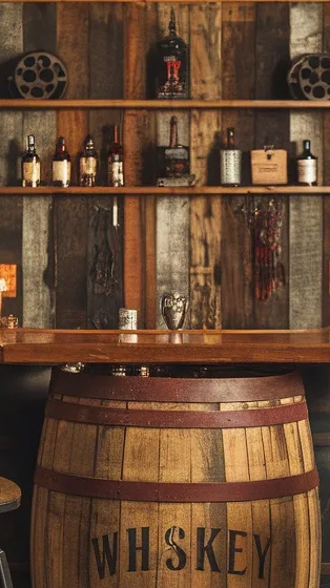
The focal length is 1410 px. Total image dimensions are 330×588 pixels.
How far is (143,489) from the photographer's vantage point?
3541 mm

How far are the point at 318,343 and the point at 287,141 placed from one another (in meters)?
3.00

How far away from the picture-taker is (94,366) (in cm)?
437

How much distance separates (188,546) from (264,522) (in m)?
0.21

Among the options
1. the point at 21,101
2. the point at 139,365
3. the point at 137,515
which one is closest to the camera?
the point at 137,515

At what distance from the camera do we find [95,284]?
6.67 m

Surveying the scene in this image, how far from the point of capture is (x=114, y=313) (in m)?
6.68

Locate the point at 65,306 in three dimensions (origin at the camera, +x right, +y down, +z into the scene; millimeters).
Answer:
(-471, 57, 6686)

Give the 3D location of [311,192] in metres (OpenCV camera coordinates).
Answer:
(0.68, -0.47, 6.58)

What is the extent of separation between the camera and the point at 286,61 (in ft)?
21.9

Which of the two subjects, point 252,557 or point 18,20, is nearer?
point 252,557

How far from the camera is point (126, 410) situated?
3.58m

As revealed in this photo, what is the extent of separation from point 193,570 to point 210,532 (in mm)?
104

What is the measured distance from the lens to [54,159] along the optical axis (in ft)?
21.7

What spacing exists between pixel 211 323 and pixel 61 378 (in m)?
2.92

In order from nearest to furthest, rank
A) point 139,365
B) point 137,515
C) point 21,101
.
point 137,515, point 139,365, point 21,101

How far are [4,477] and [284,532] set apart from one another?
92 centimetres

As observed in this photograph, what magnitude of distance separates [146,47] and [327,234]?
123 cm

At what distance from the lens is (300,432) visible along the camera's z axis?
3.75 metres

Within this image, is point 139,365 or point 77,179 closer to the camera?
point 139,365

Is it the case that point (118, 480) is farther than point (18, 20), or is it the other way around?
point (18, 20)

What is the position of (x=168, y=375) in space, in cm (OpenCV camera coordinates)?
(1, 25, 438)

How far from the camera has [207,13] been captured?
668 centimetres
